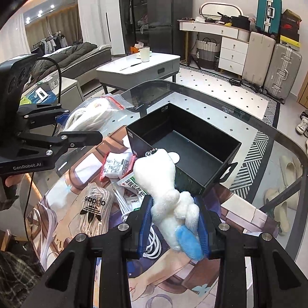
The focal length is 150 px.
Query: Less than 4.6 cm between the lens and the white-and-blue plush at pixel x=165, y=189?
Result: no
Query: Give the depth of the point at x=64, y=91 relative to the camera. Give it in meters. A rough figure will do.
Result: 0.58 m
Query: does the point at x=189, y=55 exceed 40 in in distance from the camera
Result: yes
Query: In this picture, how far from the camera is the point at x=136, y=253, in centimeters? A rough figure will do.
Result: 6 cm
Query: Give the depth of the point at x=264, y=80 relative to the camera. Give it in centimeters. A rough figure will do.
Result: 120 cm
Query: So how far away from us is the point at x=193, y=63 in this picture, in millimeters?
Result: 1911 mm
